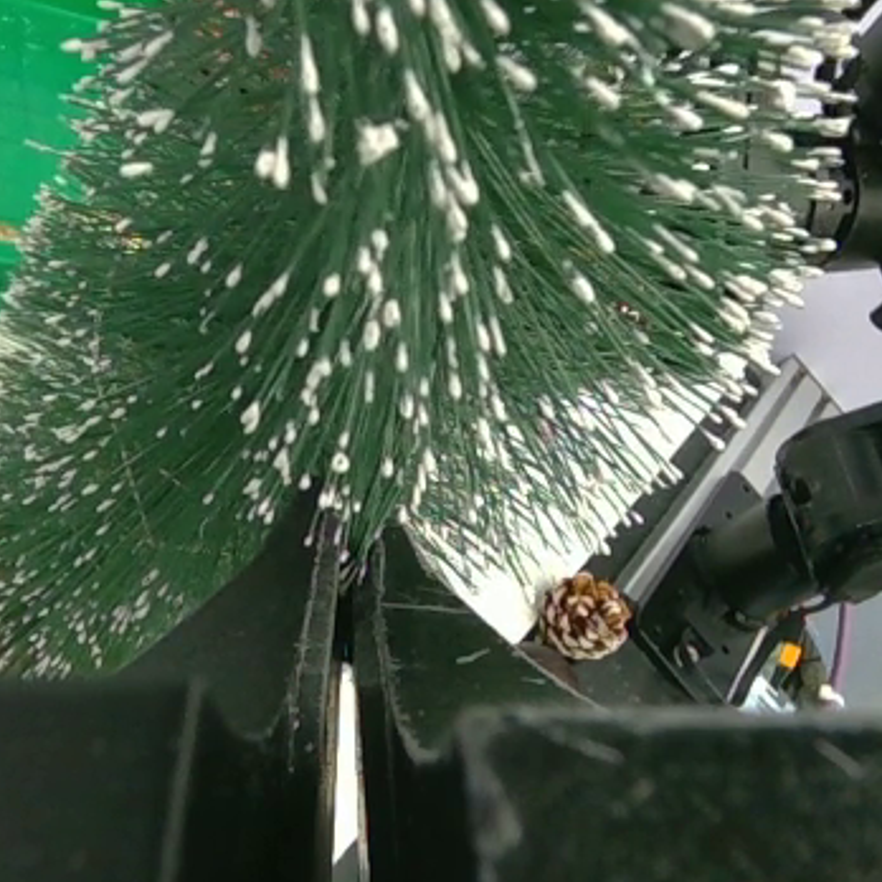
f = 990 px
Would the pine cone at (586, 617) need a longer hook than the tree at (452, 160) to pull it in to the camera? -> yes
Moving from the pine cone at (586, 617) to the tree at (452, 160), does the horizontal pixel coordinate increase? -> no
If this image were projected onto a thin translucent screen, which side of the pine cone at (586, 617) would the tree at (452, 160) seem to be on, right or left, to someone standing behind the screen? -> right
